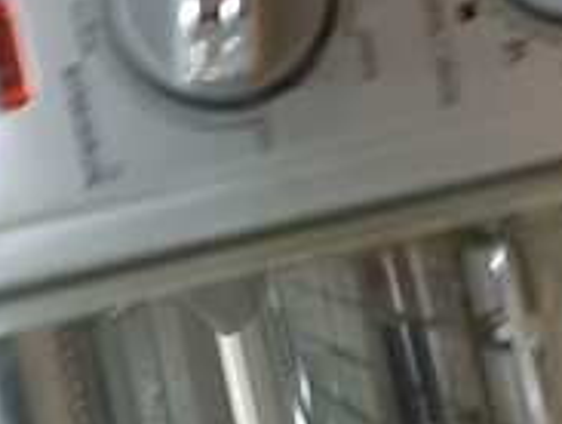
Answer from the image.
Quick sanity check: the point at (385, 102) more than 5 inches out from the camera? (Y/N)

Y

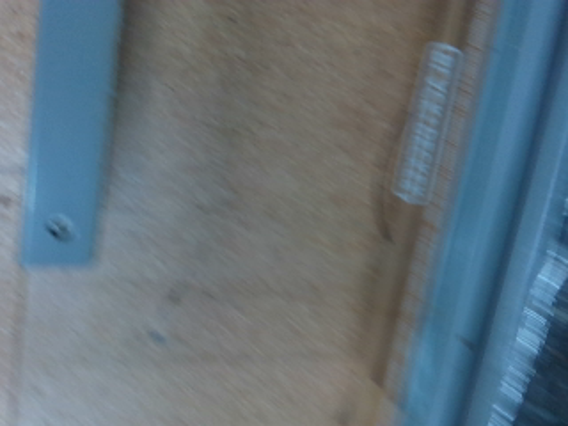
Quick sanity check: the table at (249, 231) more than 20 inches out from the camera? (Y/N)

N

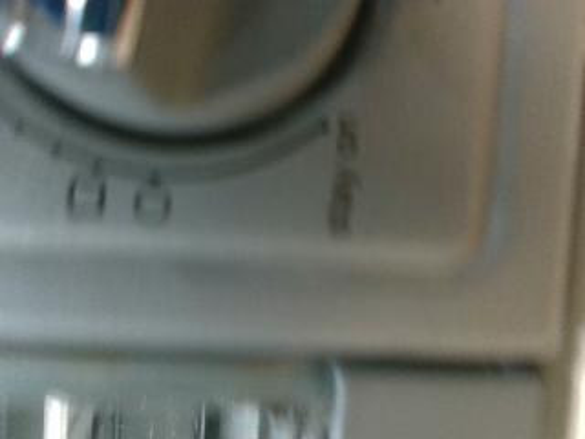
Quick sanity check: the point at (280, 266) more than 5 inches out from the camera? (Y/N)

N

